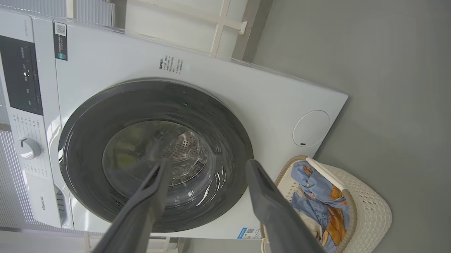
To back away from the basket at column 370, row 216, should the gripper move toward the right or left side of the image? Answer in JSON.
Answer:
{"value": "left"}
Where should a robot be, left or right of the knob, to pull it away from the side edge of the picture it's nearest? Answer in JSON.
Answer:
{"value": "right"}
